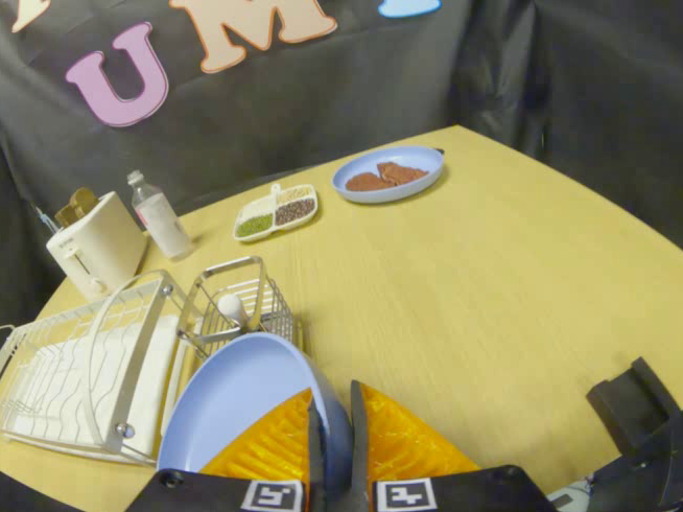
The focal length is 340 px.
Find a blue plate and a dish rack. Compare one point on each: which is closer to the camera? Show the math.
Blue plate: pixel (416, 157), depth ≈ 59.9 cm
Dish rack: pixel (110, 369), depth ≈ 37.1 cm
Depths: 37.1 < 59.9
Answer: dish rack
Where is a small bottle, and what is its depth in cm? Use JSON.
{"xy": [151, 207], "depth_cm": 52.2}
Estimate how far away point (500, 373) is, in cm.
25.7
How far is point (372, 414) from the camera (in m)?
0.114
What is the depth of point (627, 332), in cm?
22.8
